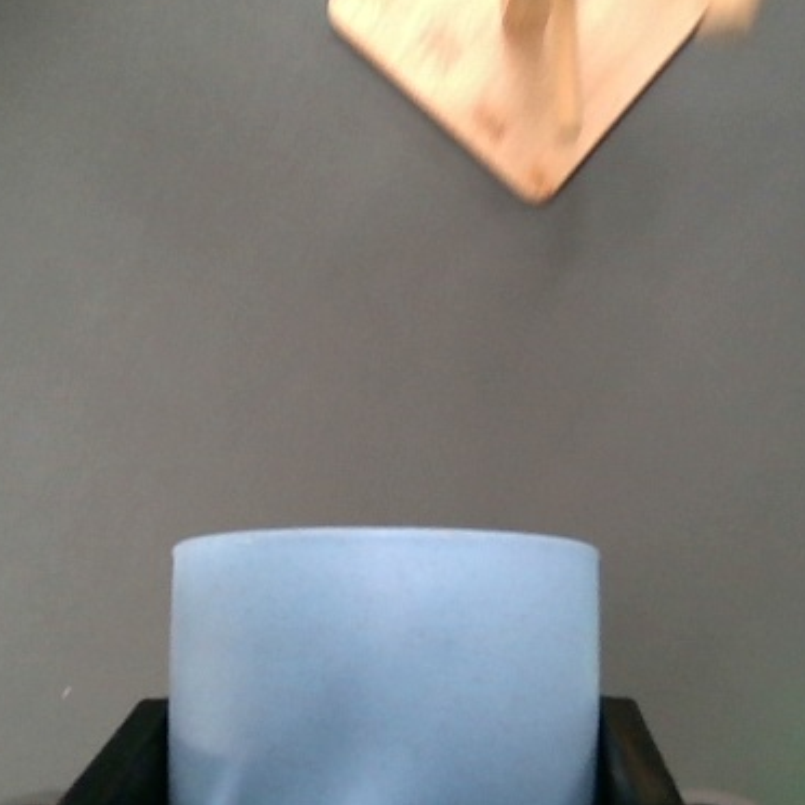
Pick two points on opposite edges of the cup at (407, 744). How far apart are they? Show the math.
Actual span ≈ 6.6 cm
Opposite edges: (172, 744), (594, 744)
Span in the image = 594 - 172 = 422 px
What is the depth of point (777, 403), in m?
0.508
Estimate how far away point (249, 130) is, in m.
0.471
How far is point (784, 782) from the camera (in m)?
0.567
